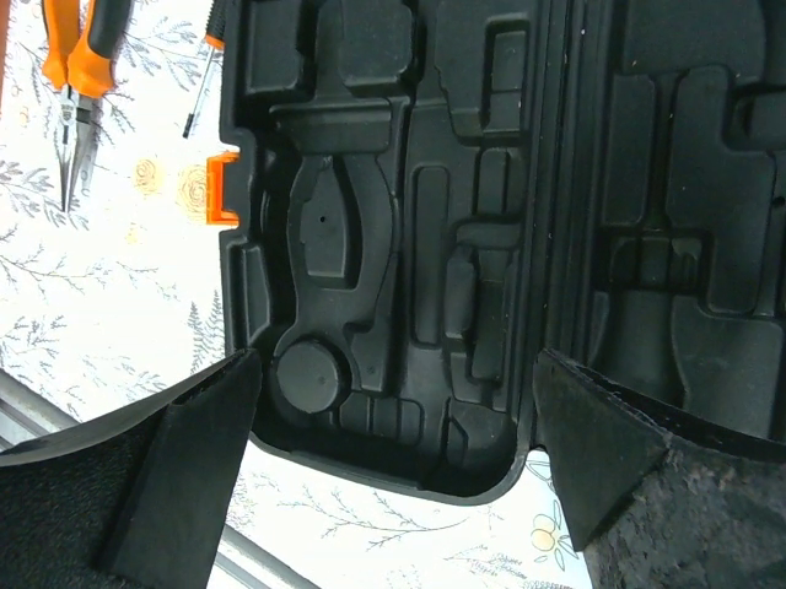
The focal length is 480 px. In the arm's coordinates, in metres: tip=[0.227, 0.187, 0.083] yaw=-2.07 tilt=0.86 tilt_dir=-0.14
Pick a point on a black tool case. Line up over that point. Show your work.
Black tool case: pixel (473, 184)
Going straight down, the gripper lands at: (444, 336)
Gap right in the image ≈ 0.007 m
Gap up in the image ≈ 0.063 m
Image right, in the arm's axes = (cos(yaw), sin(yaw)) = (cos(-2.07), sin(-2.07)) = (-0.479, -0.878)
Image up, in the arm's axes = (-sin(yaw), cos(yaw)) = (0.878, -0.479)
Move = gap right * image right + gap up * image up = 0.007 * (-0.479, -0.878) + 0.063 * (0.878, -0.479) = (0.052, -0.036) m
Target = tip + move = (0.227, 0.187) + (0.052, -0.036) = (0.279, 0.151) m
Length of the move = sqrt(0.052^2 + (-0.036)^2) = 0.063 m
Lined up already (within 0.02 m)? 0.063 >= 0.02, so no
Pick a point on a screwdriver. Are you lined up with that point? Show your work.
Screwdriver: pixel (216, 21)
Going straight down, the gripper lands at: (444, 336)
Gap right in the image ≈ -0.125 m
Gap up in the image ≈ 0.153 m
Image right, in the arm's axes = (cos(yaw), sin(yaw)) = (cos(-2.07), sin(-2.07)) = (-0.479, -0.878)
Image up, in the arm's axes = (-sin(yaw), cos(yaw)) = (0.878, -0.479)
Move = gap right * image right + gap up * image up = -0.125 * (-0.479, -0.878) + 0.153 * (0.878, -0.479) = (0.194, 0.036) m
Target = tip + move = (0.227, 0.187) + (0.194, 0.036) = (0.421, 0.223) m
Length of the move = sqrt(0.194^2 + 0.036^2) = 0.197 m
Lined up (within 0.02 m)? 0.197 >= 0.02, so no
